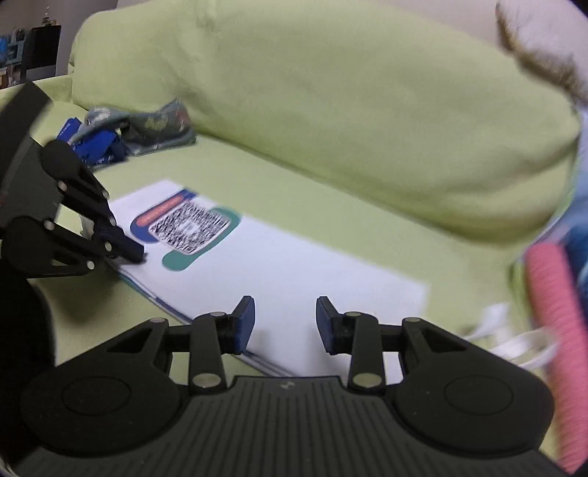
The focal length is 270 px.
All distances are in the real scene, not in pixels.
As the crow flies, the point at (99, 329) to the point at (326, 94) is 20.4in.
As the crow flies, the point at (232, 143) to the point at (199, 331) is 24.6in.
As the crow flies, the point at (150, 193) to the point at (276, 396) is 14.0in.
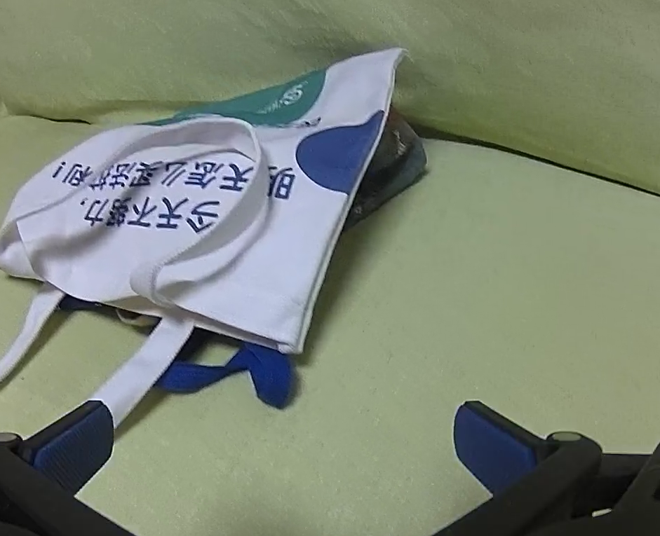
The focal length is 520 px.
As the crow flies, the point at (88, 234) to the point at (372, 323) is 10.1in.
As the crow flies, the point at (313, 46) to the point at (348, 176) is 11.1in.
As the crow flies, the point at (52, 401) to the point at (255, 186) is 8.7in.
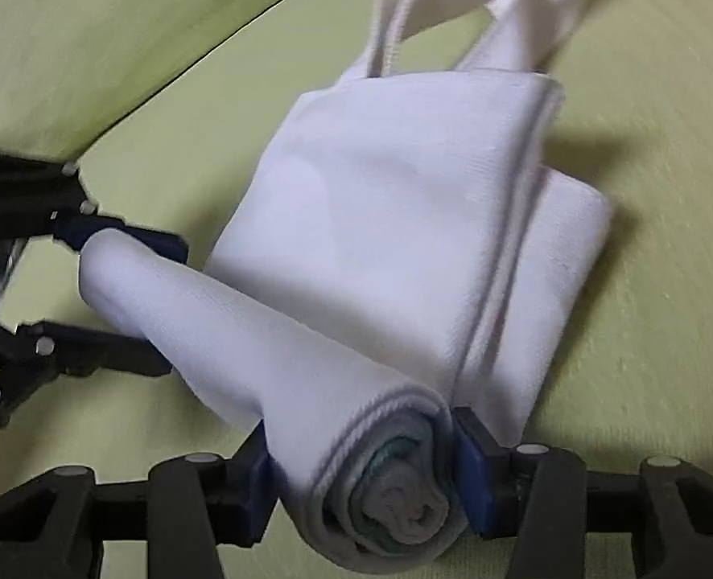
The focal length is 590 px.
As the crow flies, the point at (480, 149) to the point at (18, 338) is 6.7in.
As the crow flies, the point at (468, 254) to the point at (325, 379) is 2.4in.
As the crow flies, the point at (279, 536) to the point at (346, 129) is 5.2in.
